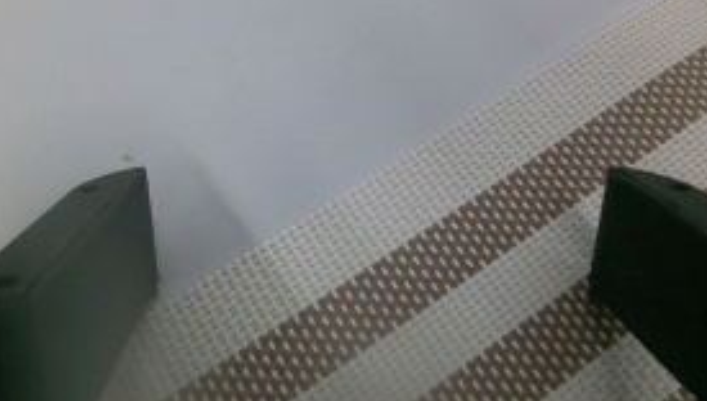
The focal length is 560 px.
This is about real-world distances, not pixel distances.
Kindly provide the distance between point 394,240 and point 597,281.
Approximately 3.5 cm
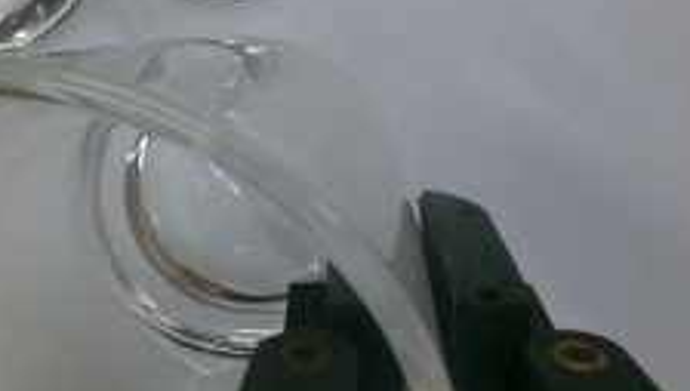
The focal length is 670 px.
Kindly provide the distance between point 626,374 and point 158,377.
Approximately 13.4 cm
